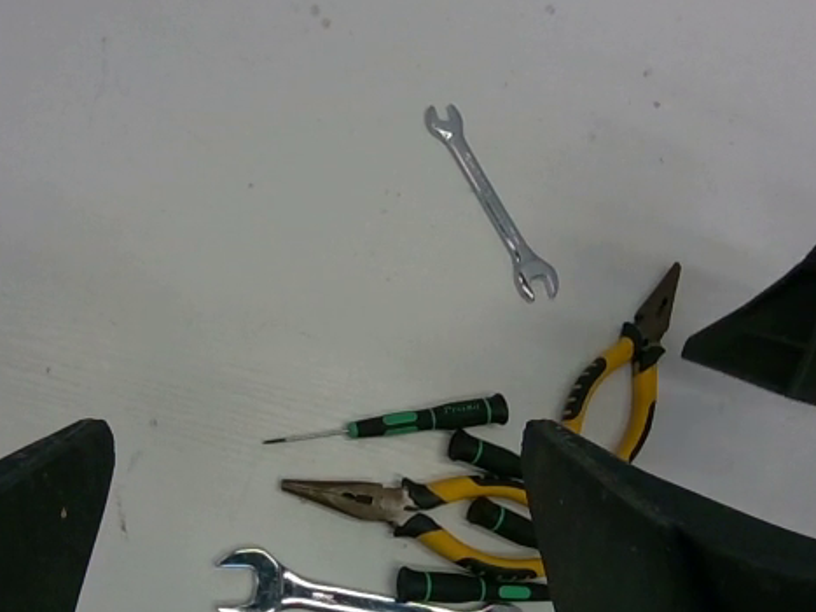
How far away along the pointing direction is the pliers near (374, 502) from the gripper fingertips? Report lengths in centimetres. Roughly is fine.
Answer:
Close to 10 cm.
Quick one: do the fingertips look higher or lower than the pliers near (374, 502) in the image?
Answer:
The fingertips are higher in the image.
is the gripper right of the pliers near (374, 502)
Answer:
Nope.
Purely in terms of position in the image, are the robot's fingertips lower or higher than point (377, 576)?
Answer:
The robot's fingertips are higher in the image.
